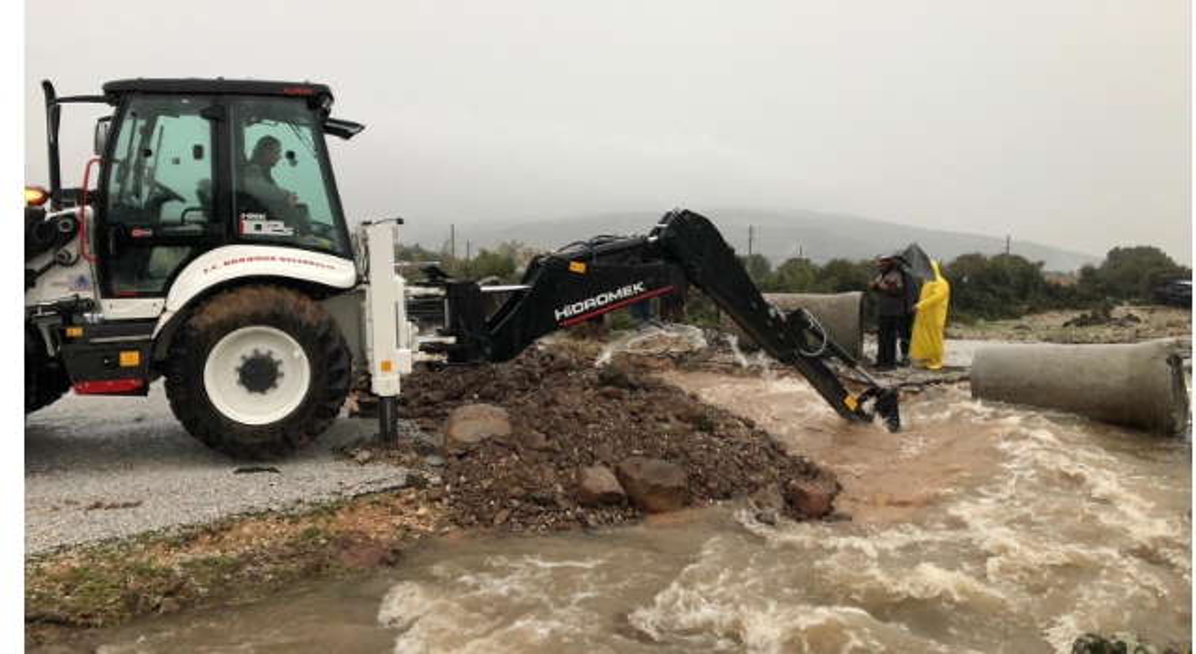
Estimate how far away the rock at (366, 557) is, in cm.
443.0
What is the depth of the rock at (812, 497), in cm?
557.8
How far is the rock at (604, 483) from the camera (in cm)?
531.6
